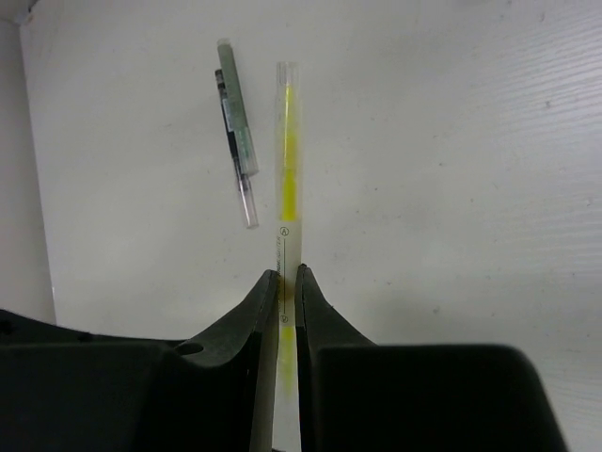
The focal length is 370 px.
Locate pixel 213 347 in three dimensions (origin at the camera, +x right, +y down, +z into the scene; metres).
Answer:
(-0.018, 0.024, 0.074)

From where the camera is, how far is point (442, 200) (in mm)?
225

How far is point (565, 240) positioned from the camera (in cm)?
18.9

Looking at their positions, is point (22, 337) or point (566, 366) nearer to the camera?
point (22, 337)

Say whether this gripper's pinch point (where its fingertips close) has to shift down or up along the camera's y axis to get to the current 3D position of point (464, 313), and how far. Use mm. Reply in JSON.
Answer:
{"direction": "down", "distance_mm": 32}

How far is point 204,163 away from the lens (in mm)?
357

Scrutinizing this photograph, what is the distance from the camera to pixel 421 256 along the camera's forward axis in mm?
236

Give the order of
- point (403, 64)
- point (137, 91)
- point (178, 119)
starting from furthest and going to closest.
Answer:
point (137, 91)
point (178, 119)
point (403, 64)

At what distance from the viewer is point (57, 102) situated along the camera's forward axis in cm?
55.7

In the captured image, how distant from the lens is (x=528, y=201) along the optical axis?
0.198 metres

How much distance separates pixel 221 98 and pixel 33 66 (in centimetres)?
48.7

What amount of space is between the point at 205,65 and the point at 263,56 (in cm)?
7.5

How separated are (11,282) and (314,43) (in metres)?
0.656

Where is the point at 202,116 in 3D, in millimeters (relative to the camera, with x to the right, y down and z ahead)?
(-95, -107, 353)

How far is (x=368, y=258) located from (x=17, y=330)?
0.653 feet

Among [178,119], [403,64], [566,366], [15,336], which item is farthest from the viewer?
[178,119]

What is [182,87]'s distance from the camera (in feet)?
1.213

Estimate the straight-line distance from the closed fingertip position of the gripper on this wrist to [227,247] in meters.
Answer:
0.209

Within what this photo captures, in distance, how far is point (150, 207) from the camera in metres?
0.423

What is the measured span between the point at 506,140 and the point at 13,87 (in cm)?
80.4

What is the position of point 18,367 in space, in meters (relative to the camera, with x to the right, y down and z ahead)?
(-0.025, 0.012, 0.033)

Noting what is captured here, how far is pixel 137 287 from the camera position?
454mm

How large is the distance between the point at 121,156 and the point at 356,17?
33.2 cm

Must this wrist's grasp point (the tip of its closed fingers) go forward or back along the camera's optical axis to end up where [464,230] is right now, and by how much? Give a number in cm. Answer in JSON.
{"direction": "forward", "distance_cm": 7.0}

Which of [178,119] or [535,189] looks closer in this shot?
[535,189]

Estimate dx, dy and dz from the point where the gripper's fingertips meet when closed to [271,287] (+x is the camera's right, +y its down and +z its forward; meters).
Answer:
(-0.005, 0.000, -0.029)

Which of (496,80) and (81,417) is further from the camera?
(496,80)
